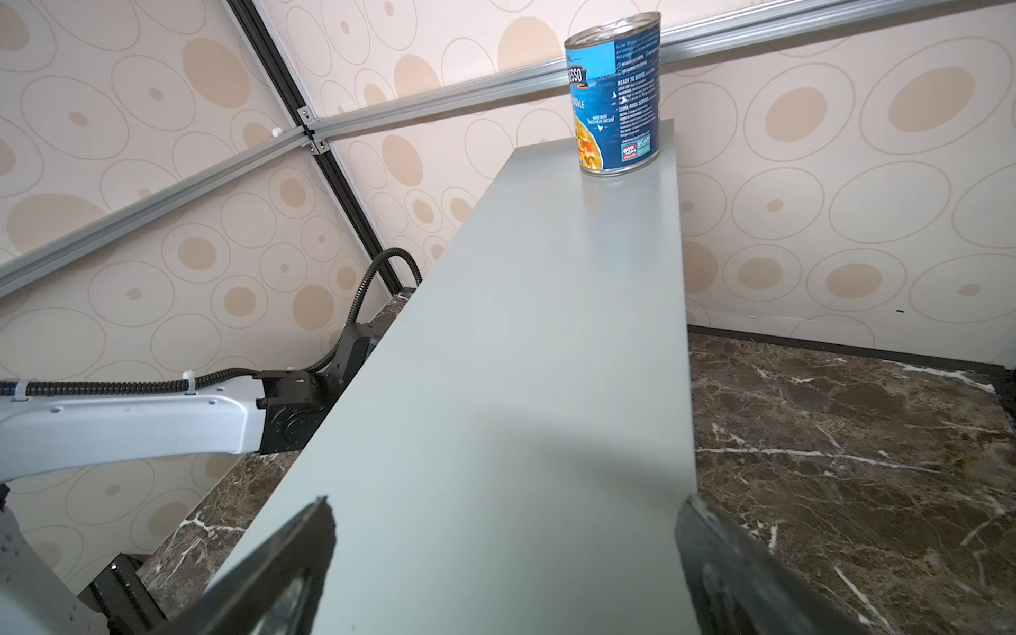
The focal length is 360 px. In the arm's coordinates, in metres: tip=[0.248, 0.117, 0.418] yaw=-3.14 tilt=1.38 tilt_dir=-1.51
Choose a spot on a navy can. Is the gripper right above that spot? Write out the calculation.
Navy can: at (611, 54)
Spot straight below the gripper: (544, 590)
Gap right in the picture ≈ 0.107 m
Gap up in the picture ≈ 0.318 m
Picture right, in the arm's axes = (cos(yaw), sin(yaw)) = (cos(-3.14), sin(-3.14)) = (-1.000, -0.002)
Picture up, in the arm's axes = (-sin(yaw), cos(yaw)) = (0.002, -1.000)
Move = gap right · picture right + gap up · picture up = 0.107 · (-1.000, -0.002) + 0.318 · (0.002, -1.000) = (-0.106, -0.318) m
New position = tip + move = (0.248, 0.117) + (-0.106, -0.318) = (0.142, -0.201) m
Distance to move = √((-0.106)² + (-0.318)²) = 0.335 m
Lined up (within 0.02 m)? 0.335 ≥ 0.02, so no
